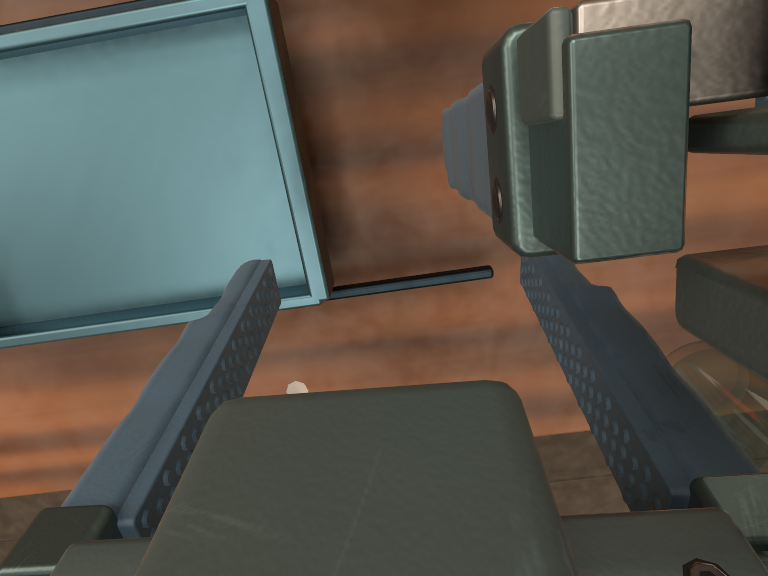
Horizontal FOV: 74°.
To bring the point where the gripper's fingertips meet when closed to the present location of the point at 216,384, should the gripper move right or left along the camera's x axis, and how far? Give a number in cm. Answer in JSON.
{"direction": "left", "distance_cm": 4.2}

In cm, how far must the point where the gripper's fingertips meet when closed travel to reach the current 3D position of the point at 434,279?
10.4

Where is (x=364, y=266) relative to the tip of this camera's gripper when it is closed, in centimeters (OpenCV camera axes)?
(-1.5, -0.6, 12.1)

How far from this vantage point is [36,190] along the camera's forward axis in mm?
245

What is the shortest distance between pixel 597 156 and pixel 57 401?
1.233 feet

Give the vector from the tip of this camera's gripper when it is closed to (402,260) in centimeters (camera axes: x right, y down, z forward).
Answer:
(0.6, -1.0, 11.9)

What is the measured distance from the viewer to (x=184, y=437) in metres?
0.097

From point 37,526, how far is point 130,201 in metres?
0.200

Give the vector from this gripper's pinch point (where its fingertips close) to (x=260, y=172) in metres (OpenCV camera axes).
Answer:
(-0.063, -0.049, 0.071)

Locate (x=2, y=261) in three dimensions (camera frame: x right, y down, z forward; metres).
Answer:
(-0.195, -0.014, 0.258)

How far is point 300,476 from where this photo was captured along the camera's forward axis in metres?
0.041

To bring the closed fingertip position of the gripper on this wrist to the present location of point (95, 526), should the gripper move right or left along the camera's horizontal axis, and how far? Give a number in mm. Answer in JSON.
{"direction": "left", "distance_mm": 47}

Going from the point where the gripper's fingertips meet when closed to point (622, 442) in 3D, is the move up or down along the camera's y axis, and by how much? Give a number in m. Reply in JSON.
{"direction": "down", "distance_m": 0.034}

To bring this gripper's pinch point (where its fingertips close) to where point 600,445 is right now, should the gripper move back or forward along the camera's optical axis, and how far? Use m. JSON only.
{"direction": "back", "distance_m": 0.066}

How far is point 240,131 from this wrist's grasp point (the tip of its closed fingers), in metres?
0.116

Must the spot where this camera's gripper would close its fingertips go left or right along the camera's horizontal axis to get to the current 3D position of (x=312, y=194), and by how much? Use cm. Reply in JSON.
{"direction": "left", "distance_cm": 3.8}

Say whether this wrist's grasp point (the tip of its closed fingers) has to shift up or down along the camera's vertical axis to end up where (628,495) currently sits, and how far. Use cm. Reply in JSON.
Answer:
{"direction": "down", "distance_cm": 4.2}

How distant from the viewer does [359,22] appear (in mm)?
245

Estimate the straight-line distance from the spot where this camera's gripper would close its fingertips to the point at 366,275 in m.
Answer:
0.124

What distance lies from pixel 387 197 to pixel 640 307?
161mm
